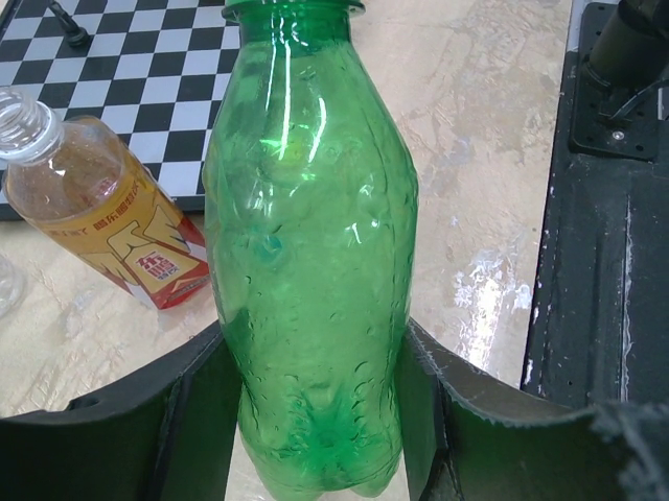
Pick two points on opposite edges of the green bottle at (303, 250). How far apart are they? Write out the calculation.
Actual size ≈ 5.1 cm
Endpoints: (208, 250), (413, 250)
Size in the image = 413 - 208 = 205 px
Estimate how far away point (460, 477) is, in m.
0.07
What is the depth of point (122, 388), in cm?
8.1
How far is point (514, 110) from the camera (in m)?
0.39
